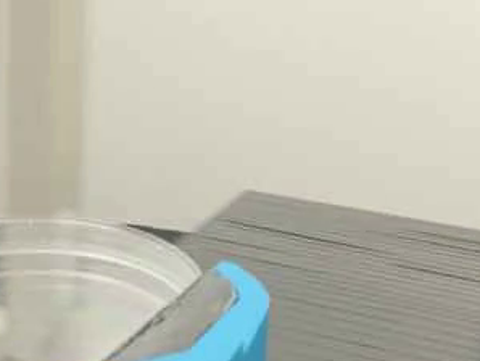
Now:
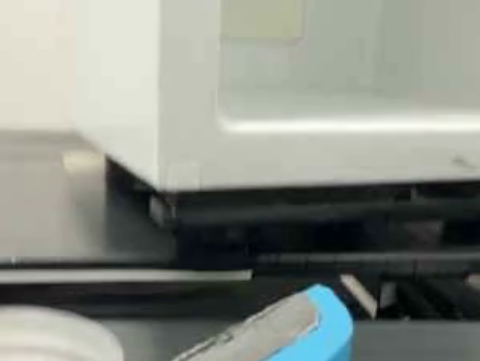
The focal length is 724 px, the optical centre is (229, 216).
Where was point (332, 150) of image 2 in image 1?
out of view
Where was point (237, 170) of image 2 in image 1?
out of view
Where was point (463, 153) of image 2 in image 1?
out of view
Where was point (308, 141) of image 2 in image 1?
out of view
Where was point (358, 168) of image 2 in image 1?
out of view
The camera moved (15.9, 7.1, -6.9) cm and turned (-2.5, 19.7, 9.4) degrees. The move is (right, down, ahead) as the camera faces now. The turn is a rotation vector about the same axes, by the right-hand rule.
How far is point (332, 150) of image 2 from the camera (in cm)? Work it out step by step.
Match in image 1: out of view, so can't triangulate
Depth by eye ≈ 41.4 cm
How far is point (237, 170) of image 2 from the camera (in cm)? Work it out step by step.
Match in image 1: out of view, so can't triangulate
Depth by eye ≈ 40.5 cm
